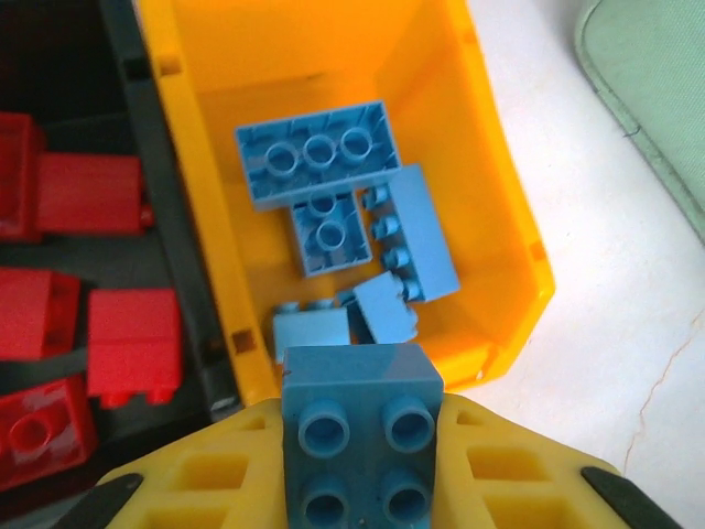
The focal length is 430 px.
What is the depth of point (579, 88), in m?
0.280
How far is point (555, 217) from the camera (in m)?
0.264
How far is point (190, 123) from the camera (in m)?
0.134
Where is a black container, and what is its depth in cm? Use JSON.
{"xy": [62, 76], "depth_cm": 16.3}
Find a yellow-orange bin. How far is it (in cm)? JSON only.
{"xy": [236, 63], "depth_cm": 18.5}
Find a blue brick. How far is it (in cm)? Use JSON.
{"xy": [360, 405], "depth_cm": 8.4}
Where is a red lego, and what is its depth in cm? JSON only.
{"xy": [133, 324], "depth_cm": 16.3}
